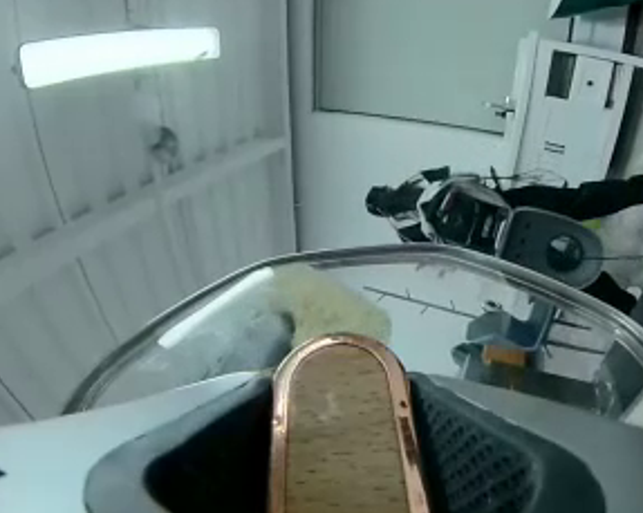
distance from camera to point (193, 153): 2.35 metres
point (366, 5) distance to camera: 2.33 metres
point (113, 204) distance from lens: 1.86 metres
farther item, point (61, 258) vs point (200, 106): Point (200, 106)
